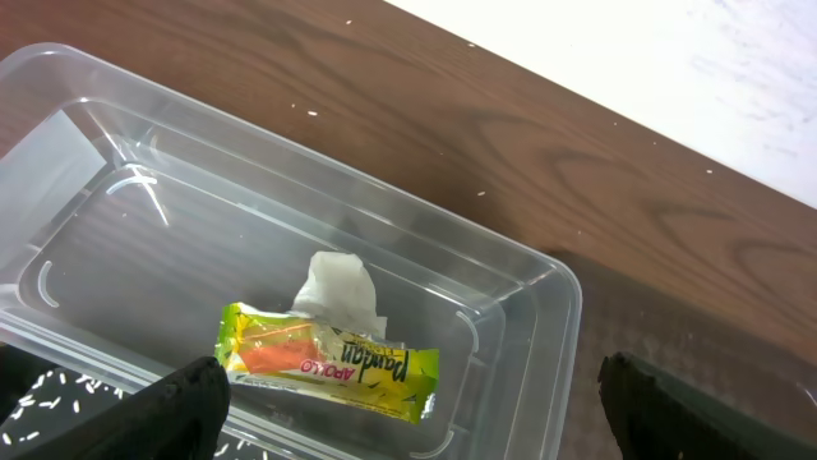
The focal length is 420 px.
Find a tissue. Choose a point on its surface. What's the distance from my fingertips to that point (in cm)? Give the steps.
Where the fingertips would meet: at (408, 378), depth ~ 9.5 cm
Tissue: at (340, 286), depth ~ 26.6 cm
Forward = object depth - fingertip depth = 26.6 - 9.5 = 17.1 cm
Right of the fingertips ~ -4.5 cm
Down from the fingertips ~ 0.2 cm
Distance = sqrt(forward**2 + right**2 + down**2) = sqrt(17.1**2 + (-4.5)**2 + 0.2**2) = 17.7 cm
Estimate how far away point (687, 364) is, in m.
0.34
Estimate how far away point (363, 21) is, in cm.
42.6
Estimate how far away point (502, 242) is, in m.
0.23
